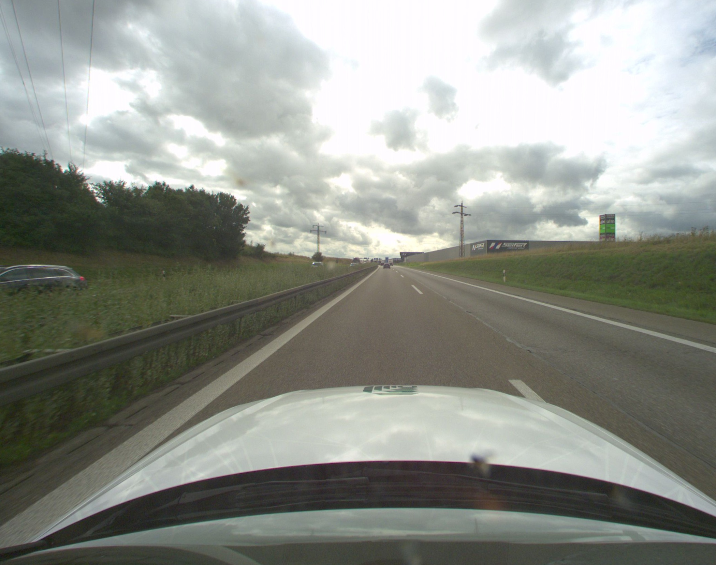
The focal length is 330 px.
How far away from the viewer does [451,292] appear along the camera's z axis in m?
15.9

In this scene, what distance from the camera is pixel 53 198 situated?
23.2m

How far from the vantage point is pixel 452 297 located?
13725mm

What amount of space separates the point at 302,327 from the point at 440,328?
326 centimetres

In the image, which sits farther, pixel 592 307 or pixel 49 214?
pixel 49 214

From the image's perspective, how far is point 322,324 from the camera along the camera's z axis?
848 cm

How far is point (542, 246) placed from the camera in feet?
99.1

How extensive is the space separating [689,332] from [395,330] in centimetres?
608

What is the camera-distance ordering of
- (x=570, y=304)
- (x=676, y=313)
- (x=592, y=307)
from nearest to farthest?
(x=676, y=313)
(x=592, y=307)
(x=570, y=304)

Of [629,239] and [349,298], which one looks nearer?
[349,298]

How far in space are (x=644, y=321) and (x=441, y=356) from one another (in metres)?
6.03

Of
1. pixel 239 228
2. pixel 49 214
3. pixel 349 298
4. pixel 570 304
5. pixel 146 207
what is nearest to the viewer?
pixel 570 304

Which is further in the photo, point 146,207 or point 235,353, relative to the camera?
point 146,207

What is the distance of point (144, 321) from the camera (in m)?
4.96

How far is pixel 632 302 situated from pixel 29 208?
106 ft

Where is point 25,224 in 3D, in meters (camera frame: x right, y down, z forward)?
(-20.41, -3.64, 22.14)

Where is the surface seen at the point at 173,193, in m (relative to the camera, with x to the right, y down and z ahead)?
(-19.59, -9.53, 36.67)

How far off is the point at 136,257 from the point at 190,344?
29.8 meters

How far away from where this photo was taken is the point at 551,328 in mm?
7151

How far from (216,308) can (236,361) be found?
155cm

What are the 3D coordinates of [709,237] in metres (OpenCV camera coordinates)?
(15.42, -1.95, 13.12)

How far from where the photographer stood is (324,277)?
17.0 m

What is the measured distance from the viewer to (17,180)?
22.3 metres
